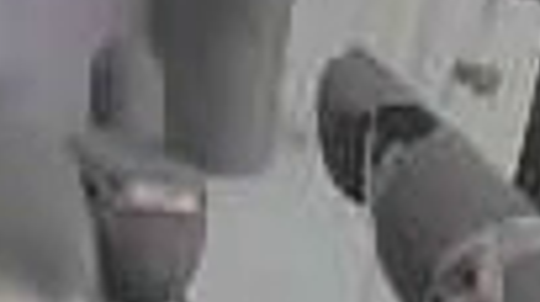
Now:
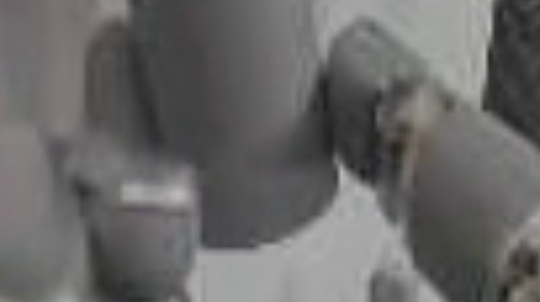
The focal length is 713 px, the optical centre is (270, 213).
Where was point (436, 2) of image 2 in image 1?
[506, 47]
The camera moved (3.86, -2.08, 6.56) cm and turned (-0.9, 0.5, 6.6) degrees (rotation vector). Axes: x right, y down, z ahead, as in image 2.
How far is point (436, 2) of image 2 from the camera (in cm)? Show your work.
Same point in image 1: (506, 47)
Lens distortion: too large to triangulate
Estimated depth ≈ 28.1 cm
